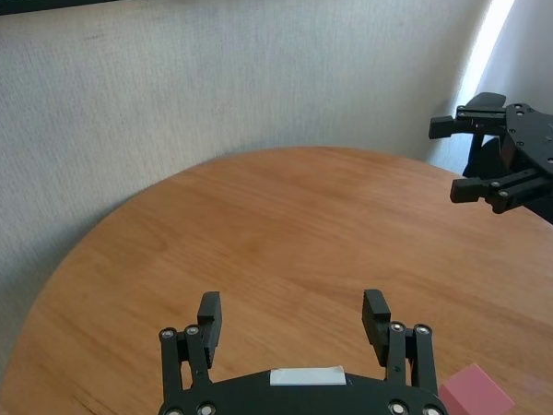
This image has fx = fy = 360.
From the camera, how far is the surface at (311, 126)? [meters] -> 0.73 meters.
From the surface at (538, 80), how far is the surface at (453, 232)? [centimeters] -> 103 centimeters.
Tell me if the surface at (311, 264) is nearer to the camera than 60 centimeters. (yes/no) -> Yes.
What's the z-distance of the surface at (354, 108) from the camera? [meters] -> 0.81 meters.
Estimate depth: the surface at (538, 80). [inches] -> 45 inches.
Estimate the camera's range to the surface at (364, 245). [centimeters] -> 42 centimeters.
